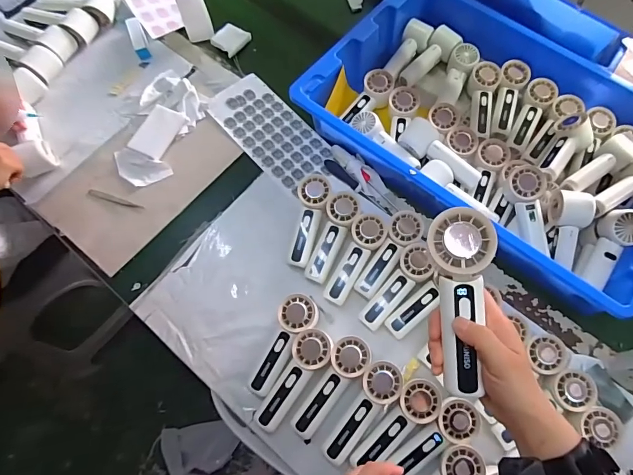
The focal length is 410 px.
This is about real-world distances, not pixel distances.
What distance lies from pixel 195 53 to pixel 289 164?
0.38 metres

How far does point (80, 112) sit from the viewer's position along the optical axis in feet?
2.96

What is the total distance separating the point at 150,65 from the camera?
0.93 metres

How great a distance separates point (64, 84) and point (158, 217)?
403 mm

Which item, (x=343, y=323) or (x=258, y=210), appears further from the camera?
(x=258, y=210)

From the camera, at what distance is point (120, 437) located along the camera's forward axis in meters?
1.36

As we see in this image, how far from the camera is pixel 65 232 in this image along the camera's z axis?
0.78 metres

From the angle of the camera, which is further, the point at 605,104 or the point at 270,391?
the point at 605,104

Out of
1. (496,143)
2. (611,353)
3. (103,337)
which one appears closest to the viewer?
(611,353)

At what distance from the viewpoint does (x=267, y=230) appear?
729mm

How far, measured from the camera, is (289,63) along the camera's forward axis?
36.42 inches

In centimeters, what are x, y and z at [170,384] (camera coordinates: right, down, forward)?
(-47.3, 48.1, 139.8)

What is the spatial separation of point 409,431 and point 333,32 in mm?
867

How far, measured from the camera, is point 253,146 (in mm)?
813

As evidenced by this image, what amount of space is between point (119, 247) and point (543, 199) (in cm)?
74.7

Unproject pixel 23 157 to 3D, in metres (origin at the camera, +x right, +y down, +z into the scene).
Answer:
(-0.521, -0.143, 0.791)

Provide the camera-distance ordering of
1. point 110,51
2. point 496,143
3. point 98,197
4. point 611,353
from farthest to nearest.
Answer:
point 110,51 > point 98,197 > point 496,143 > point 611,353

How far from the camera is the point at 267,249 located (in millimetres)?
715

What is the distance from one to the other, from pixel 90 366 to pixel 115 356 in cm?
7.7

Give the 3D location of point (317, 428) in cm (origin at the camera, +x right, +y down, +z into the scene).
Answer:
(0.3, 28.1, 60.5)

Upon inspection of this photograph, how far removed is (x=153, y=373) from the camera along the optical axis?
4.604 feet

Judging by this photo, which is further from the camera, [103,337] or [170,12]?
[103,337]

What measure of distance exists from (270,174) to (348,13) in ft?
1.62
